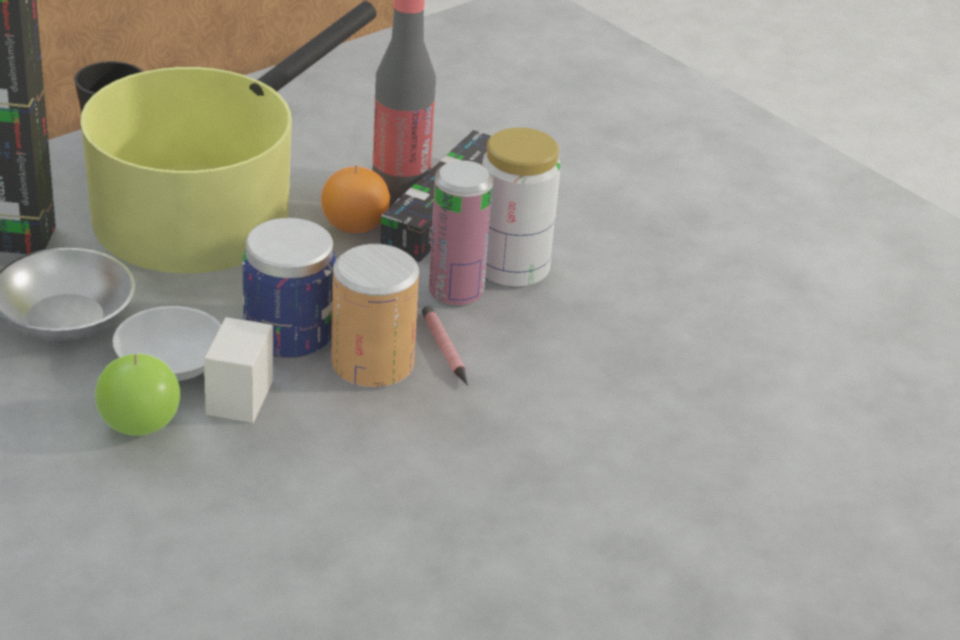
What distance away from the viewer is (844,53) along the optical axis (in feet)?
12.856

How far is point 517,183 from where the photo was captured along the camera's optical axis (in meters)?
1.699

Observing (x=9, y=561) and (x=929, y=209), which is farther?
(x=929, y=209)

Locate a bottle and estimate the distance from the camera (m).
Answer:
(404, 103), 1.800 m

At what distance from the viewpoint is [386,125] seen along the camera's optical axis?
71.68 inches

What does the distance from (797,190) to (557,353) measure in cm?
40.7

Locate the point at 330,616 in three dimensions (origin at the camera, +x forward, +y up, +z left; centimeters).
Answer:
(140.8, -22.7, 11.4)

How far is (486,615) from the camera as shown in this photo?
142.0 centimetres

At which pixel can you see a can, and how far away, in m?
(460, 233), 1.690 m

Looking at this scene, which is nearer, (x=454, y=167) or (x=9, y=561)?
(x=9, y=561)

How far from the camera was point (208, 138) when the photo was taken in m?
1.892

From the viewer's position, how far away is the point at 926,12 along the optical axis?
4.103 metres

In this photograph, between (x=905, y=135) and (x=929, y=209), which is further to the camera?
(x=905, y=135)

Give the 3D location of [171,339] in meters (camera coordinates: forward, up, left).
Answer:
(1.667, -0.018, 0.279)

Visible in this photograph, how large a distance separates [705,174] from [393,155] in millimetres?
353

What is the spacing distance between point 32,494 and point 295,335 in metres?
0.278

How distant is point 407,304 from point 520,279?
0.200m

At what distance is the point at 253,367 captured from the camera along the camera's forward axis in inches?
61.16

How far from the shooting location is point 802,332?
1.747m
